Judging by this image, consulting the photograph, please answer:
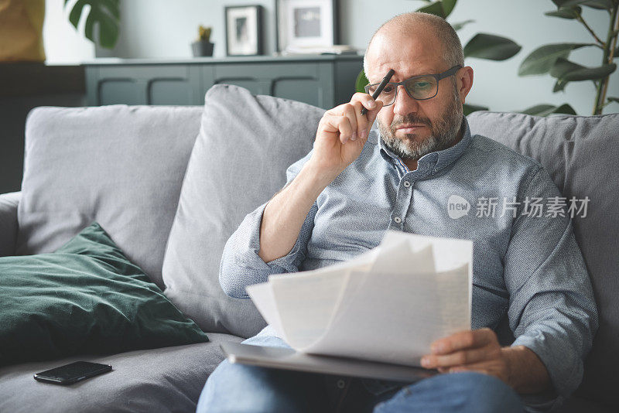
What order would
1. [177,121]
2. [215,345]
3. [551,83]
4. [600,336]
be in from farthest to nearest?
[551,83] → [177,121] → [215,345] → [600,336]

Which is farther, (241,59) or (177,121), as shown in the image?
(241,59)

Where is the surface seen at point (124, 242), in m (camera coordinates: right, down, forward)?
(-0.49, 0.10, 1.69)

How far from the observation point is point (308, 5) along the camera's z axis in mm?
3096

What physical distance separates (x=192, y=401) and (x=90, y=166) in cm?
82

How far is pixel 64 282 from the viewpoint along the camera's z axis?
1410mm

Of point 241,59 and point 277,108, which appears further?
point 241,59

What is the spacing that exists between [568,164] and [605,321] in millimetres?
329

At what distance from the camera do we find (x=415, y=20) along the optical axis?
1314 mm

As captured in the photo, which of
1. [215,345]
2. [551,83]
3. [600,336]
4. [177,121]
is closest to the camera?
[600,336]

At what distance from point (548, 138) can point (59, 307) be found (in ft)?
3.56

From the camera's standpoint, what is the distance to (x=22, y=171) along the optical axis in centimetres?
321

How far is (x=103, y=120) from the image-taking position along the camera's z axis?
1856mm

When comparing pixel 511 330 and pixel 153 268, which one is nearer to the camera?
pixel 511 330

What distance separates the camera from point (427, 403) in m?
0.82

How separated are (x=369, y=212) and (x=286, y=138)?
39 cm

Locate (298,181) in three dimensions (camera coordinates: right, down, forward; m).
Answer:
(-0.02, -0.05, 1.26)

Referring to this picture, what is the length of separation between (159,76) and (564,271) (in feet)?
7.78

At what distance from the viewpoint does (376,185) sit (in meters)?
1.33

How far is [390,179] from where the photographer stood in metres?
1.33

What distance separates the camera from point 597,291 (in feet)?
3.97

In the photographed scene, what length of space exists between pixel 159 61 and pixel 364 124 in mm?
2073

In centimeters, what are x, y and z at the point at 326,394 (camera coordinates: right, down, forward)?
(3, 32, 107)
